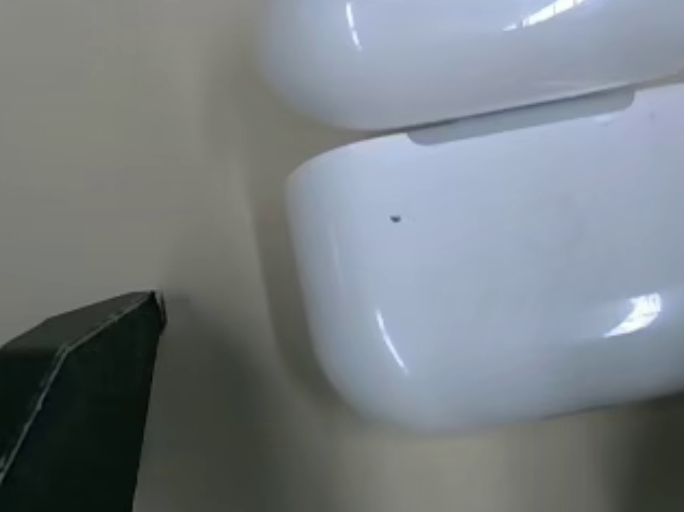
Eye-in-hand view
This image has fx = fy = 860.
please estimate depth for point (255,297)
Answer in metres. 0.102 metres
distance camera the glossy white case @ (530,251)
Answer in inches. 3.2 inches
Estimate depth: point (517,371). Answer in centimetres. 8.0 centimetres
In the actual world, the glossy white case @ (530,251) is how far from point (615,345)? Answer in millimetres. 12 millimetres
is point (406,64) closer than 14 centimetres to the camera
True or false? true
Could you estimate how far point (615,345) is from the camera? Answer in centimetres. 8.1 centimetres
